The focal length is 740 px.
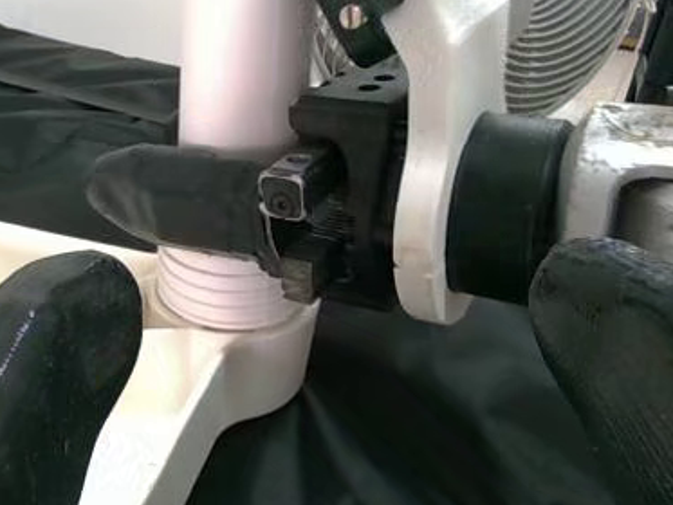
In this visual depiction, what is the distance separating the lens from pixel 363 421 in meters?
0.224

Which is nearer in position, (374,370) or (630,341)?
(630,341)

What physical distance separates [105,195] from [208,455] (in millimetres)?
80

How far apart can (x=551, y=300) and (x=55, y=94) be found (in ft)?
1.379

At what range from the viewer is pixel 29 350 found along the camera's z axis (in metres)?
0.067

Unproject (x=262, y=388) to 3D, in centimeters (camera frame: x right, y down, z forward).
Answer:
(-2.2, 4.1, 21.9)

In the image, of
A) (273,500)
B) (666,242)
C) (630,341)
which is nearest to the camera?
(630,341)

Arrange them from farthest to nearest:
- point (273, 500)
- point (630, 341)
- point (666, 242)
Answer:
1. point (273, 500)
2. point (666, 242)
3. point (630, 341)

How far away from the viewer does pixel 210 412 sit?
0.649ft

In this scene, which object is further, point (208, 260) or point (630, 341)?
point (208, 260)

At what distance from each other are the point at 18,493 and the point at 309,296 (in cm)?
12.9

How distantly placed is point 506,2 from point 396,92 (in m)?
0.034

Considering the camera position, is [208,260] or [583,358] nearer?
[583,358]

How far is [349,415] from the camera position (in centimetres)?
22.6

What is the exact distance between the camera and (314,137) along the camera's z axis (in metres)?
0.184

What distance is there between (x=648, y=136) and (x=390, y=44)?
5.8 centimetres

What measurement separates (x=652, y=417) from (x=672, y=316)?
0.035 ft

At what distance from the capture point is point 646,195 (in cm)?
14.6

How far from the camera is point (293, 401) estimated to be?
0.233m

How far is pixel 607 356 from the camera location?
8.5 cm

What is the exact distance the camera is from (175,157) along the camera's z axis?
0.194m

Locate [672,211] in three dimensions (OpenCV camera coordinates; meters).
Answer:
(0.062, -0.008, 0.141)

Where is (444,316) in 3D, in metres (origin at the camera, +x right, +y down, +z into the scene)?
(0.027, 0.016, 0.189)
